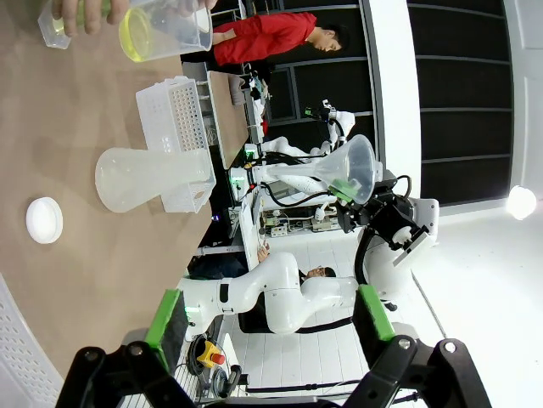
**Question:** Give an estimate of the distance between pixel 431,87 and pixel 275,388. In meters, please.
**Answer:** Roughly 4.58 m.

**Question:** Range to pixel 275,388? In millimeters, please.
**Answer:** Roughly 1431 mm.

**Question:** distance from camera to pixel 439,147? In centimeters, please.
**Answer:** Roughly 447 cm.

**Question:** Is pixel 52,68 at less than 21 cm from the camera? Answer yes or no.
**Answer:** No.

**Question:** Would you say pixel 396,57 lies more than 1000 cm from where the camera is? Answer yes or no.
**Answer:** No.

